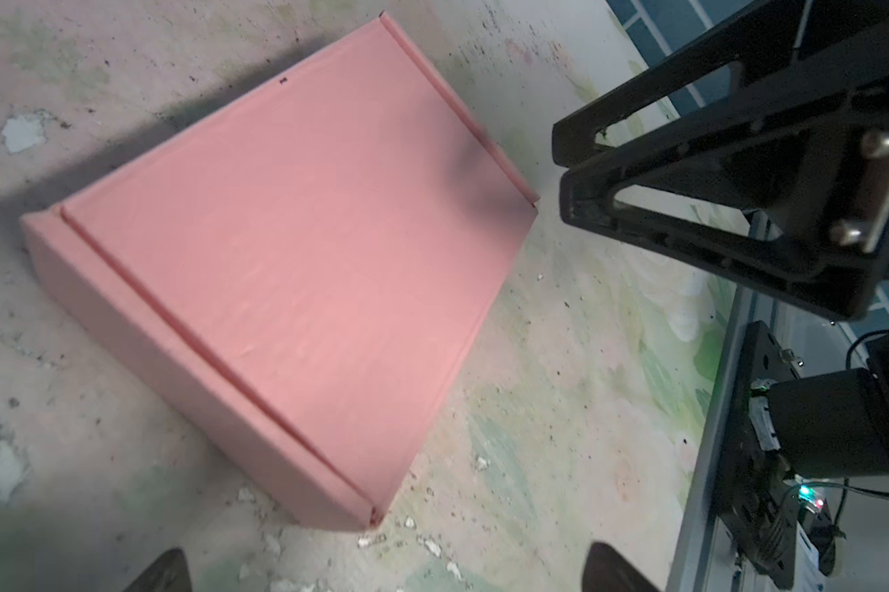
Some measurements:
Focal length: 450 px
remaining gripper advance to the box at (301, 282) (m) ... 0.05
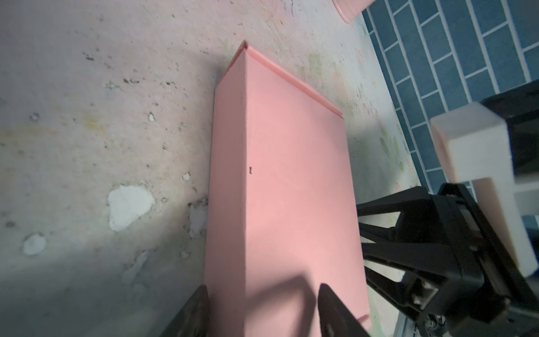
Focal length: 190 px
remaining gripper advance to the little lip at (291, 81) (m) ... 0.08
